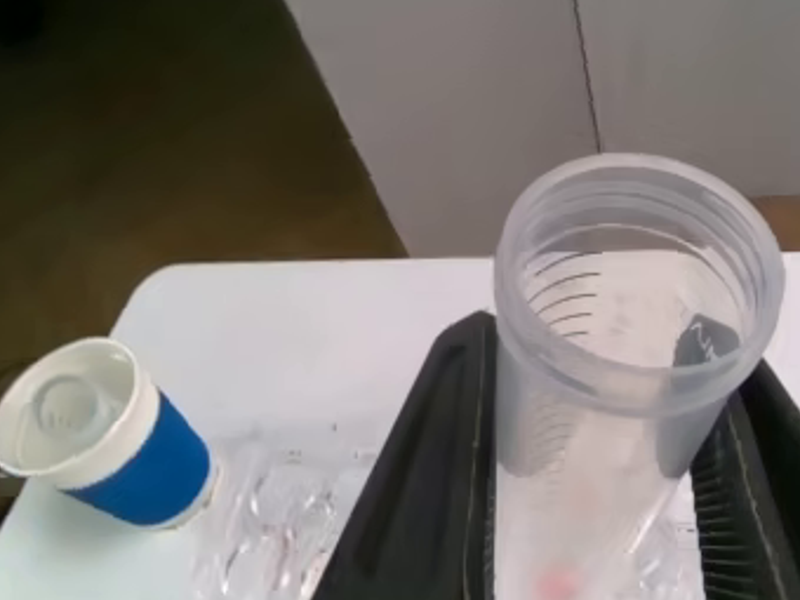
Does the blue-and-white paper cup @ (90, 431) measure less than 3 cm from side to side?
No

